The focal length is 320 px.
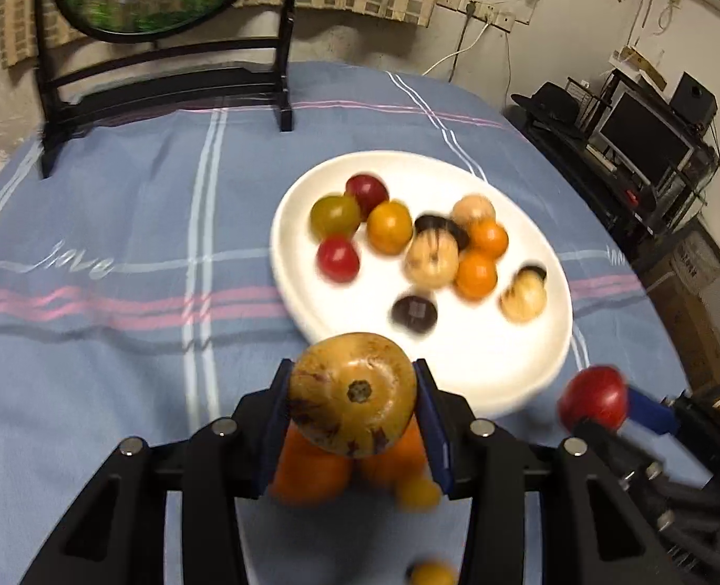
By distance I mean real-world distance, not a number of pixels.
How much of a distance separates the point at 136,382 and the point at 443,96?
1.994 feet

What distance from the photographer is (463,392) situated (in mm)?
193

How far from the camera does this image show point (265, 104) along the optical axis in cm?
39.4

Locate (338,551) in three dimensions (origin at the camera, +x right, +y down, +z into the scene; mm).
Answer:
(-11, 144, 137)

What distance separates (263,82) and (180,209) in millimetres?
237

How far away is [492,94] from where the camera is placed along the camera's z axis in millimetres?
1061

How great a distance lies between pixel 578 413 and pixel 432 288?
5.50 inches

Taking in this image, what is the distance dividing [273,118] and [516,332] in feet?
1.26

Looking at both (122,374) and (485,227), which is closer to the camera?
(122,374)

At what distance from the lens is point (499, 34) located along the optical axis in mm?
844

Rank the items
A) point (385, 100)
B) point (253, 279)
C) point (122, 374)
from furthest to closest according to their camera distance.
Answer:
point (385, 100)
point (253, 279)
point (122, 374)

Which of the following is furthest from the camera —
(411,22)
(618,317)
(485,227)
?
(411,22)

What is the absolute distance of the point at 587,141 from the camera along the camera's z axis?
36.39 inches

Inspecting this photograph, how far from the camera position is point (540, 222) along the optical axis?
1.109 ft

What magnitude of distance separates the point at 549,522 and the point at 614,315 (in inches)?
13.18

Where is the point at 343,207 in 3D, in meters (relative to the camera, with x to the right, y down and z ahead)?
(-0.012, -0.062, 0.232)

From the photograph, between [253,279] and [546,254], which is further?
[546,254]

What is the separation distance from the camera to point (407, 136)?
15.07 inches

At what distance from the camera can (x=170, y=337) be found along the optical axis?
0.609ft

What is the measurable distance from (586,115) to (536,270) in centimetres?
141.6

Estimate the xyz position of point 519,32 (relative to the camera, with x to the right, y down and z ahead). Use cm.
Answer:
(63.6, -100.7, 83.4)

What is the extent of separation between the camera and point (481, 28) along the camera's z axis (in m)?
0.82
